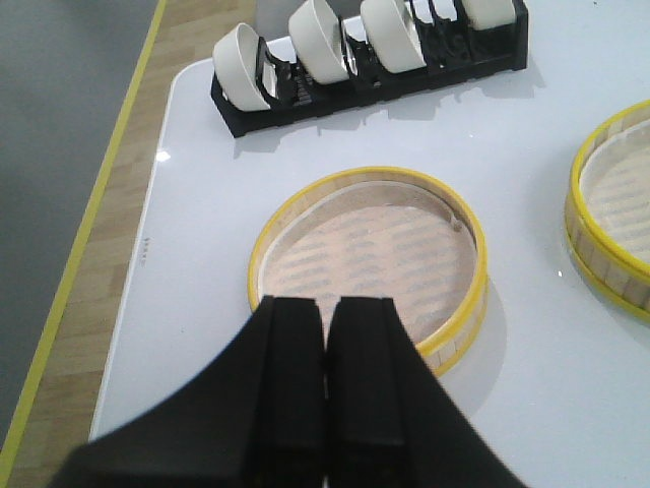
closer: the point at (146, 456) or the point at (474, 357):
point at (146, 456)
the point at (68, 187) z-depth (centimetres):
204.5
viewer distance to the point at (382, 57) (centimetres):
62.3
camera-to-point at (631, 154) distance (centimetres):
47.8
Euclidean the point at (474, 357)–the point at (382, 57) (centimetres):
37.7
Euclidean the point at (68, 187)–the point at (631, 154) (centimetres):
206.2
